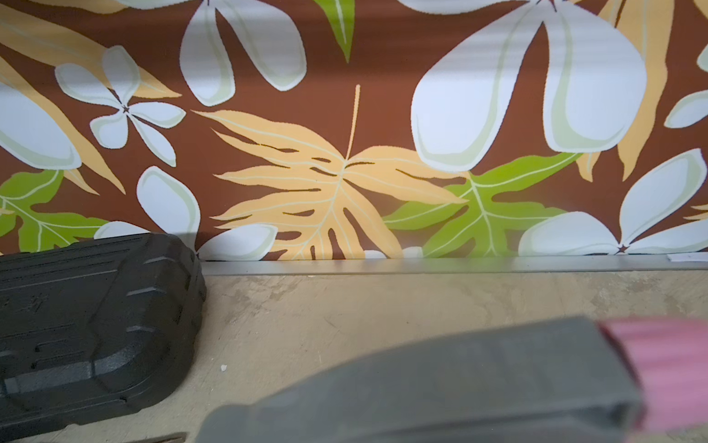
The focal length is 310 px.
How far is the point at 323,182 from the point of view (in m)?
0.314

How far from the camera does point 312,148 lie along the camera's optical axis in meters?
0.292

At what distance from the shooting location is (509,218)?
12.61 inches

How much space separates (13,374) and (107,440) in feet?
0.241

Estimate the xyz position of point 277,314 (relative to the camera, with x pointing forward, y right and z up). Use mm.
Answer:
(298, -74, -85)

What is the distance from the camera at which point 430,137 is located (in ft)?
0.907

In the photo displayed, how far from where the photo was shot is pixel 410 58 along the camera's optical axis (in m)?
0.241

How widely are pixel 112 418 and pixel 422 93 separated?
0.341 m

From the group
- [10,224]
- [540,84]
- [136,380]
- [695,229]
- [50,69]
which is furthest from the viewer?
[10,224]

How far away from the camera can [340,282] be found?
0.321 metres

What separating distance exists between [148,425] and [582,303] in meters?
0.379

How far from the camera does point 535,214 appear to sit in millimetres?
315

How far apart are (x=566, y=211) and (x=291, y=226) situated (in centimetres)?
29.4

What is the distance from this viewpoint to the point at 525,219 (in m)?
0.320

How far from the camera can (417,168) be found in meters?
0.295

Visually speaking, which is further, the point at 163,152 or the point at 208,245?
the point at 208,245

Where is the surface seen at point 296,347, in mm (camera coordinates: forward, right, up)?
(270, -51, -104)

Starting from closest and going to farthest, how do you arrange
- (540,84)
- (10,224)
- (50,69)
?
1. (540,84)
2. (50,69)
3. (10,224)

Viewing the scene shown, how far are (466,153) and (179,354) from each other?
0.288 meters

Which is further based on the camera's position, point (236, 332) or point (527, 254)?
point (527, 254)

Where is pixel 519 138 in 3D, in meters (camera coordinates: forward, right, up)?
(0.270, 0.147, 0.068)

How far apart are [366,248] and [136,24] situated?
0.268 metres

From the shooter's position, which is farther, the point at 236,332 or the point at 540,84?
the point at 236,332
